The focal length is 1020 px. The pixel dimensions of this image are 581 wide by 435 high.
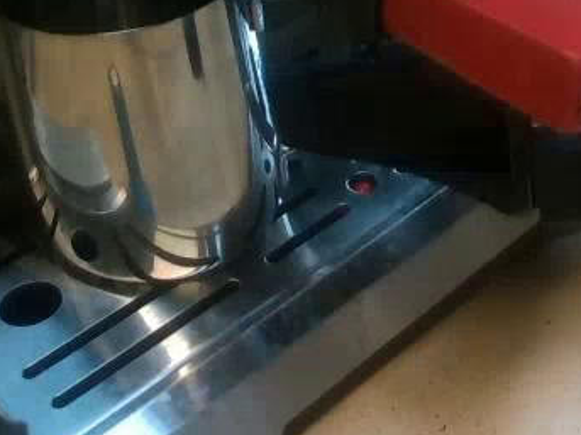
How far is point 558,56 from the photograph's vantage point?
0.164m

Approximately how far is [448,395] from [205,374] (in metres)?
0.099

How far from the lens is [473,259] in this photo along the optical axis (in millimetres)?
358

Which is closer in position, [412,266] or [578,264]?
[412,266]

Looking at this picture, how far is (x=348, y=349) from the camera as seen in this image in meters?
0.328

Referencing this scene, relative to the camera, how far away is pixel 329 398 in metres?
0.359

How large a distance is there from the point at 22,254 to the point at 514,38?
8.27 inches

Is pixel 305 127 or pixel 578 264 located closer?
pixel 305 127

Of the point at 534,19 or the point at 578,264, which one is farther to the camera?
the point at 578,264

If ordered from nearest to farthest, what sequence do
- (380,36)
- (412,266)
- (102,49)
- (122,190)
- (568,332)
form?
(380,36) → (102,49) → (122,190) → (412,266) → (568,332)

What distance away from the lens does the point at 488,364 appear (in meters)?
0.364

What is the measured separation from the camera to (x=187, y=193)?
0.310m

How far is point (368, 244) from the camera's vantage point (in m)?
0.332

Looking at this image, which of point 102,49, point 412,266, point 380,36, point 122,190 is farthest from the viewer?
point 412,266

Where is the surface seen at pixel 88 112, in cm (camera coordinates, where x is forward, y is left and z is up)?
(28.7, 5.4, 2.9)

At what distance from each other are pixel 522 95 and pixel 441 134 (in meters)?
0.105

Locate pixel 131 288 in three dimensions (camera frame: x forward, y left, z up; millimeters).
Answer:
(322, 49, -22)

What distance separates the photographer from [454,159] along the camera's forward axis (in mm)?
277

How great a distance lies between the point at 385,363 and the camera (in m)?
0.368

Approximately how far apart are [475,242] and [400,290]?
0.125 feet

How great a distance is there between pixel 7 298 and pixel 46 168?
4.5cm

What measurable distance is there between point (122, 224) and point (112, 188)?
1.3 cm

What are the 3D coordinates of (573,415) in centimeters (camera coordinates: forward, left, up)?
(34.4, -9.6, -6.8)
